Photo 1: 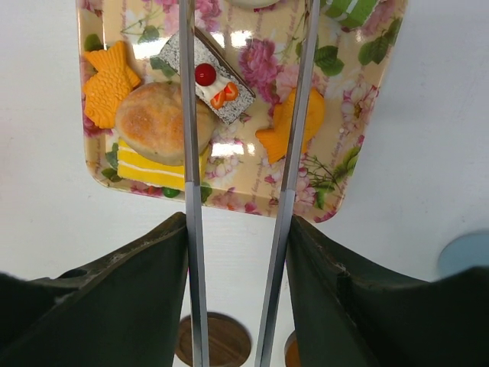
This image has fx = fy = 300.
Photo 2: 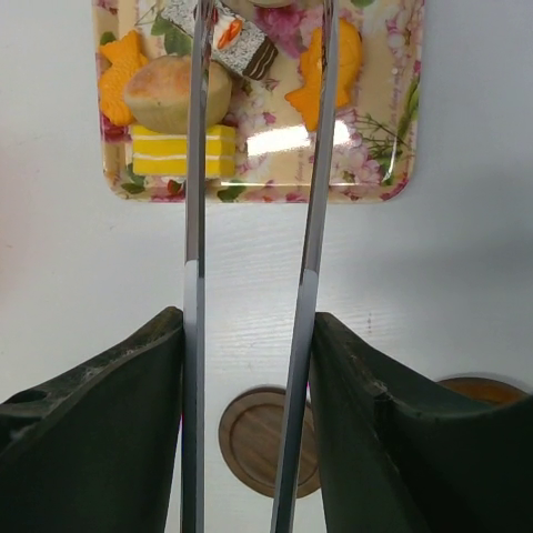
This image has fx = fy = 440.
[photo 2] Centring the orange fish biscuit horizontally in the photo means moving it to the right.
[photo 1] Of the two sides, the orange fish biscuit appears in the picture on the left.
